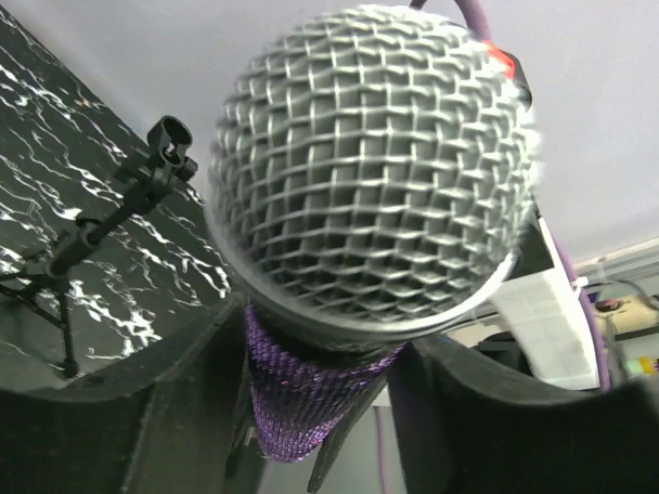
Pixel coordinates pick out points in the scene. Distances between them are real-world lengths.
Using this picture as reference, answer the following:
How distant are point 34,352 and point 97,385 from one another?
44.4 cm

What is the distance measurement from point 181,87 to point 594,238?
645 mm

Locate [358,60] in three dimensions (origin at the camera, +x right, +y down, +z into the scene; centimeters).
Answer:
(0.4, -2.7, 6.2)

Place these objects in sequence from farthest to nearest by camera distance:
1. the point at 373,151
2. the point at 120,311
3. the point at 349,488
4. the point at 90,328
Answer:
the point at 349,488 → the point at 120,311 → the point at 90,328 → the point at 373,151

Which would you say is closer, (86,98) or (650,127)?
(650,127)

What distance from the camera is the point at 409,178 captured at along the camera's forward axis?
0.202ft

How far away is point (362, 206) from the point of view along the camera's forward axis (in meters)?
0.062

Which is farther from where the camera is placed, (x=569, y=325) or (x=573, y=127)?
(x=573, y=127)

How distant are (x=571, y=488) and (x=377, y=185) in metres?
0.042

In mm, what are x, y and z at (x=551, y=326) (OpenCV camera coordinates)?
(176, 63, 339)

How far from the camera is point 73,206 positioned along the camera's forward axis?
50.5 centimetres

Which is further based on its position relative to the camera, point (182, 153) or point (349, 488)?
point (349, 488)

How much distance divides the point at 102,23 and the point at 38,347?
0.420 metres

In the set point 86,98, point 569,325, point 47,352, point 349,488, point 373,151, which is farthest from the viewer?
point 349,488

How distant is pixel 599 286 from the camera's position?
68.1 centimetres

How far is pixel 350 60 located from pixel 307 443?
6.01 inches

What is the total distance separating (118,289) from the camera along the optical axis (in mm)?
512

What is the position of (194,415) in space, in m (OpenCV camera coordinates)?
(-0.025, 0.032, 0.079)

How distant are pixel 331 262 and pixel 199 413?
4.3 centimetres

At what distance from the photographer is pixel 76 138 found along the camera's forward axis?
21.34 inches

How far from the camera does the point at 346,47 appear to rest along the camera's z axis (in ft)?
0.205

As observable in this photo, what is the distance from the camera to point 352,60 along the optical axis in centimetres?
6.2

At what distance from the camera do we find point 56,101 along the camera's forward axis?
21.21 inches
